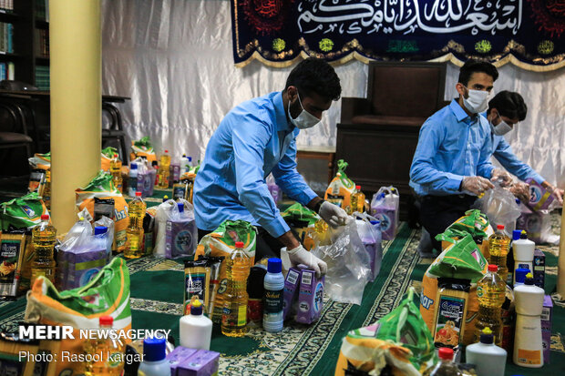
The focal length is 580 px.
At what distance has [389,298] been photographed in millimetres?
2994

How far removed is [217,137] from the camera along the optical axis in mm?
2756

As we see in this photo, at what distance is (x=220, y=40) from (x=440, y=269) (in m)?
5.43

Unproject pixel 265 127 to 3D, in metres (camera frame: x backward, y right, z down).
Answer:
(-2.57, -0.07, -0.27)

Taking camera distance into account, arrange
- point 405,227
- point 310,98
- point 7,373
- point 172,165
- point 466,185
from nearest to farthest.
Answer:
point 7,373
point 310,98
point 466,185
point 405,227
point 172,165

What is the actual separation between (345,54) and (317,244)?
3747 mm

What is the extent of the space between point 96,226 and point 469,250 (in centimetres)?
181

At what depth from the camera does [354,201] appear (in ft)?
14.5

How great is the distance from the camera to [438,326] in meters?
2.12

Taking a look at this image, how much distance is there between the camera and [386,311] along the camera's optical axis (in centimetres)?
276

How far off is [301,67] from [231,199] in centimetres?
72

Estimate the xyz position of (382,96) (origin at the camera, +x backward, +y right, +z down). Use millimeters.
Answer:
(-6137, 1051, -969)

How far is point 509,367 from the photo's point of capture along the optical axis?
2.19m

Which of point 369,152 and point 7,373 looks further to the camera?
point 369,152

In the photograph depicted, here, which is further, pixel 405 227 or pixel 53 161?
pixel 405 227

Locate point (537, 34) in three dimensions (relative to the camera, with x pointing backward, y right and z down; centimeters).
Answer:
(-579, 253, -153)

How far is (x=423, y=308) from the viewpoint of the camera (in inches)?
90.5

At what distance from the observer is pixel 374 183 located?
5.36 metres

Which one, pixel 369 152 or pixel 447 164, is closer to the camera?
pixel 447 164

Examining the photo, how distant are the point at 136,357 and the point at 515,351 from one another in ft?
4.74

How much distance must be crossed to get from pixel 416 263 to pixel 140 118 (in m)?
4.75

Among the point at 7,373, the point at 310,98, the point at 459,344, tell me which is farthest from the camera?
the point at 310,98

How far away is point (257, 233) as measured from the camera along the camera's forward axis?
275 cm
